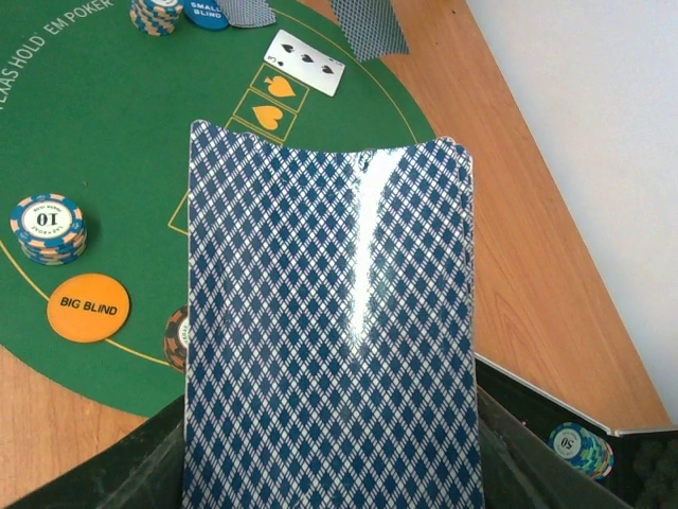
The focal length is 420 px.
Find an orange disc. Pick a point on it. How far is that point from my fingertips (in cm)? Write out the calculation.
Where the fingertips would meet: pixel (345, 393), depth ≈ 9.6 cm
Orange disc: pixel (88, 308), depth ≈ 28.5 cm
Forward = object depth - fingertip depth = 28.5 - 9.6 = 18.9 cm
Right of the fingertips ≈ -17.5 cm
Down from the fingertips ≈ 0.6 cm
Distance = √(forward² + right² + down²) = √(18.9² + (-17.5)² + 0.6²) = 25.8 cm
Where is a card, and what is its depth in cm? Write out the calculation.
Position in the image: (288, 53)
Edge pixels: (271, 44), (338, 82)
Size in the image = √((338 - 271)² + (82 - 44)²) = 77 px
True size ≈ 8.4 cm
Distance = focal length × true size / size in the image = 420 × 8.4 / 77 = 45.8 cm
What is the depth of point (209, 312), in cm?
7.3
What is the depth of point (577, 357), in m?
0.47
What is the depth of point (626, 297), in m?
0.53
